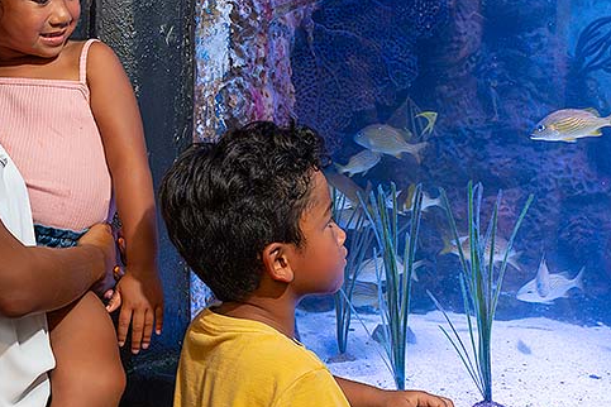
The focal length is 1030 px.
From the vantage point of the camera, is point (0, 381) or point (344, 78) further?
point (344, 78)

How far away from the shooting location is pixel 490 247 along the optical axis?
228 centimetres

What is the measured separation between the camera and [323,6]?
245 cm

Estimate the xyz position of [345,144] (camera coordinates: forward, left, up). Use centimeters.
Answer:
(247, -10, 14)

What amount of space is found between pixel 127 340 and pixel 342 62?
895mm

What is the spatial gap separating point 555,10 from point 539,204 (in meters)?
0.40

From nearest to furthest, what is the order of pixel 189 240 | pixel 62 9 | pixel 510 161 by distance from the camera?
1. pixel 189 240
2. pixel 62 9
3. pixel 510 161

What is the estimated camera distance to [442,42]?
2303 mm

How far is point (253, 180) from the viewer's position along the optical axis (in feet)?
5.04

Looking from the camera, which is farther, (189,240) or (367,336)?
(367,336)

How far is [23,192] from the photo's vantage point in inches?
64.5

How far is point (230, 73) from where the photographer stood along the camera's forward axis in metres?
2.46

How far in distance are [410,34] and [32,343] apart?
3.74ft

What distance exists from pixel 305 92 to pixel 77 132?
76cm

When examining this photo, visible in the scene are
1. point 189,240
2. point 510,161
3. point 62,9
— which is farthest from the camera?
point 510,161

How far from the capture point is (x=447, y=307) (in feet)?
7.70

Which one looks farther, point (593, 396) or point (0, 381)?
point (593, 396)

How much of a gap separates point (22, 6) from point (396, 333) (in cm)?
113

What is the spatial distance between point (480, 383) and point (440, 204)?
41 centimetres

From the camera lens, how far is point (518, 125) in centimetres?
221

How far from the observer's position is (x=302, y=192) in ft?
5.09

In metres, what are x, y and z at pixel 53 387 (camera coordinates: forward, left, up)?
(1.72, 0.42, -0.31)

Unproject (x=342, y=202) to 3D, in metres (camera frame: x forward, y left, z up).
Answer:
(2.47, -0.09, 0.00)
